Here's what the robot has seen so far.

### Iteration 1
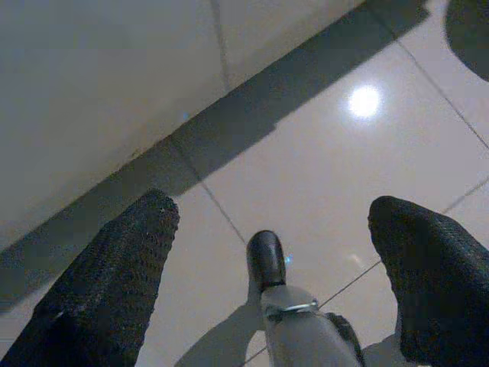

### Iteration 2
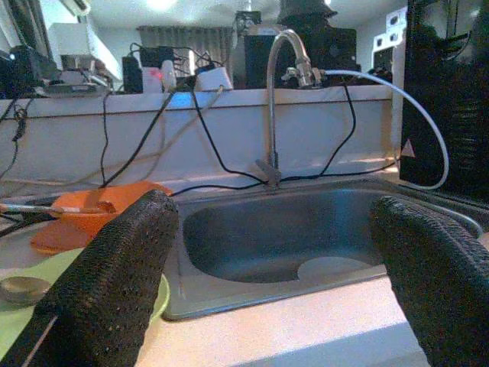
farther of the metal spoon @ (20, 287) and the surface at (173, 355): the metal spoon @ (20, 287)
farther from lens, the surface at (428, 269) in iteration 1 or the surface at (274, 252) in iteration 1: the surface at (274, 252) in iteration 1
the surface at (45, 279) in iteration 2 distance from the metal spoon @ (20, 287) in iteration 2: 2.5 cm
